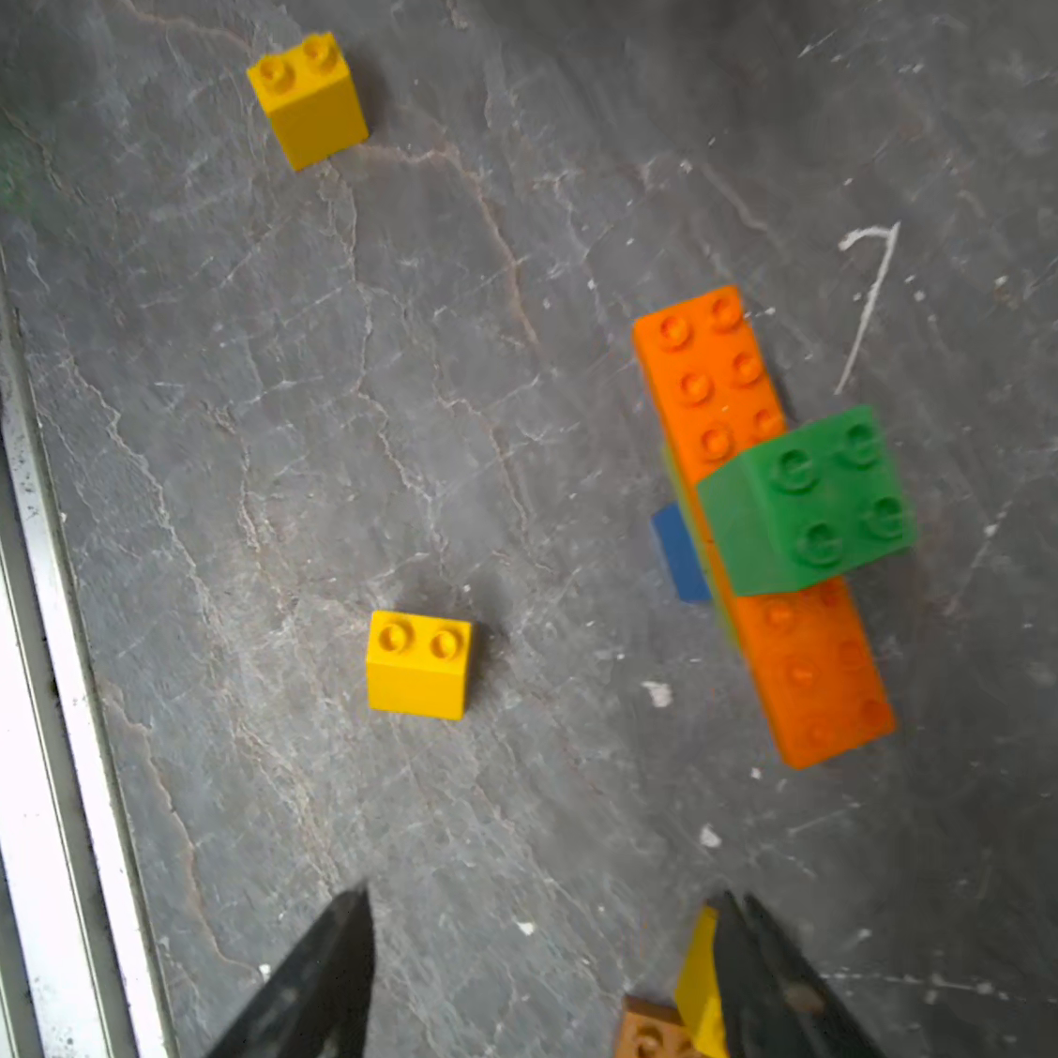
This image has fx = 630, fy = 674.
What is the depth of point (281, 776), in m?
0.226
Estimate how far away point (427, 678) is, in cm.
20.6
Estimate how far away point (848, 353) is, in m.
0.249
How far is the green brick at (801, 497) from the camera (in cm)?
13.4
